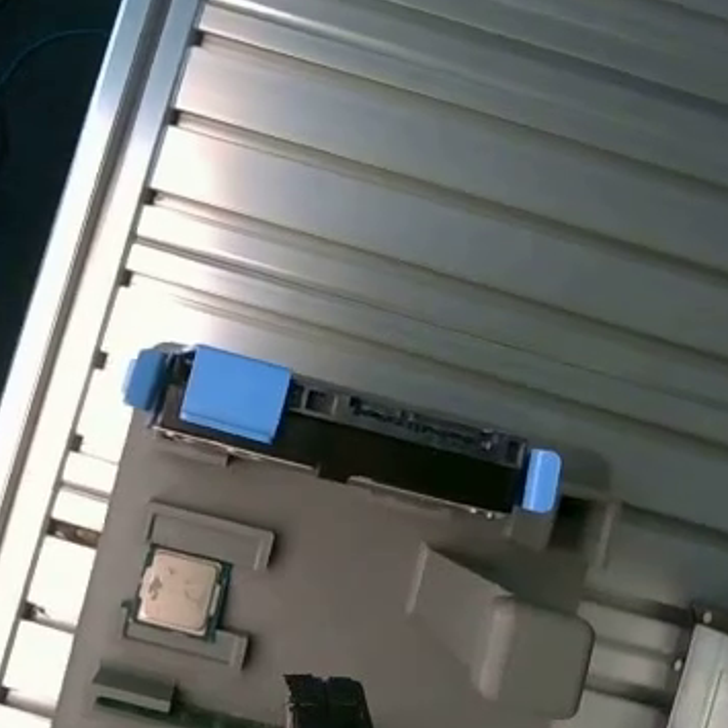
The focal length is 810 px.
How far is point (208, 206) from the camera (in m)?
0.379
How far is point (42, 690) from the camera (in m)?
0.368
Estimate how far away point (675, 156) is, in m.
0.382
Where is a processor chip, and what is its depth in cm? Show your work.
Location: (179, 591)
Edge pixels: (142, 583), (218, 601)
Apparent size = √((218 − 142)² + (601 − 583)²) = 78 px
Physical size ≈ 3.4 cm
Distance = focal length × physical size / apparent size = 810 × 3.4 / 78 = 35.3 cm
